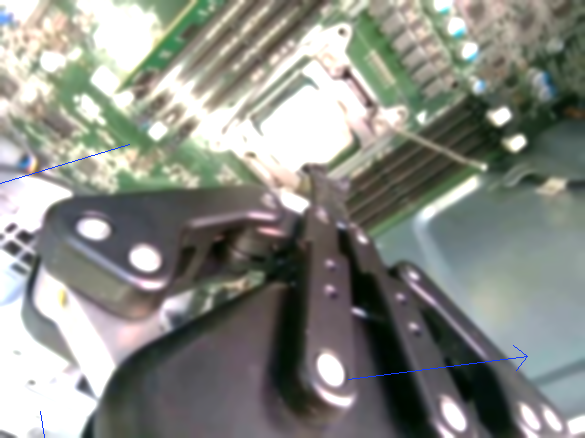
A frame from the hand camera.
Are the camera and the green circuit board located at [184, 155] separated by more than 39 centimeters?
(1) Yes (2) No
(2) No
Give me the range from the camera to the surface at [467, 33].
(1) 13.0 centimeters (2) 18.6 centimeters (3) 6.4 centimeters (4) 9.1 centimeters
(2) 18.6 centimeters
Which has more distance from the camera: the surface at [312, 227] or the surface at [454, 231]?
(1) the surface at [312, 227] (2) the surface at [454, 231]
(2) the surface at [454, 231]
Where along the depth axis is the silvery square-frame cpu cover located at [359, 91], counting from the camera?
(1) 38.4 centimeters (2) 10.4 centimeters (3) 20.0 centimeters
(3) 20.0 centimeters
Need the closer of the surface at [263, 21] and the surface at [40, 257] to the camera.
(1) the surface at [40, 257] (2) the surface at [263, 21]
(1) the surface at [40, 257]
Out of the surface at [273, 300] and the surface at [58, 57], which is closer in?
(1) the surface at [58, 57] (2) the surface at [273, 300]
(2) the surface at [273, 300]
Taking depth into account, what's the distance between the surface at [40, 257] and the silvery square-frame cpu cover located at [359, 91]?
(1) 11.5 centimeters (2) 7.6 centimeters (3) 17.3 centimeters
(3) 17.3 centimeters
